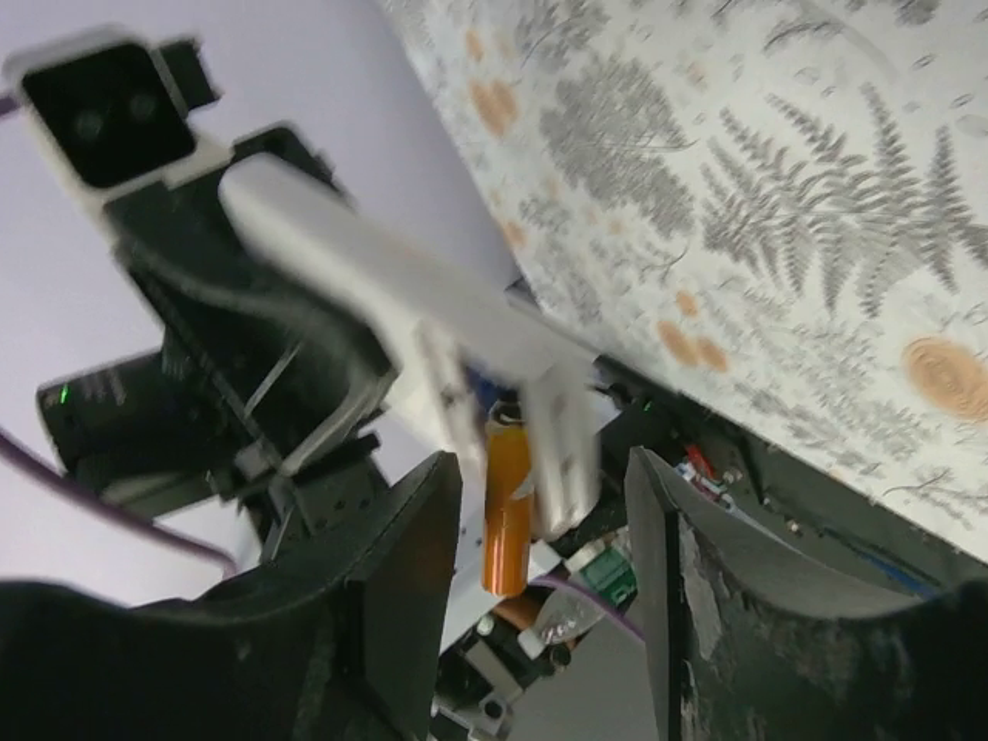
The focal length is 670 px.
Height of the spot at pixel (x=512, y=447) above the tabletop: 0.162 metres.
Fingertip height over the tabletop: 0.157 metres.
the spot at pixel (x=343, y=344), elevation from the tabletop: 0.177 metres.
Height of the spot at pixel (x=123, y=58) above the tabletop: 0.182 metres.
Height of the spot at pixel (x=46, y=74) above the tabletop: 0.203 metres.
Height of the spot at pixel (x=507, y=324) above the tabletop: 0.150 metres.
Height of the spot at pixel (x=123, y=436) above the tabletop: 0.270 metres.
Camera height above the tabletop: 0.175 metres.
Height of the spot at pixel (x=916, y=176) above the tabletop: 0.000 metres.
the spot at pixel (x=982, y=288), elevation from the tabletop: 0.000 metres.
